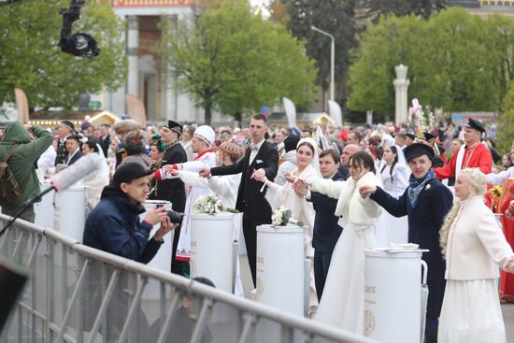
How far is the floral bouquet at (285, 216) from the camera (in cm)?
1181.2
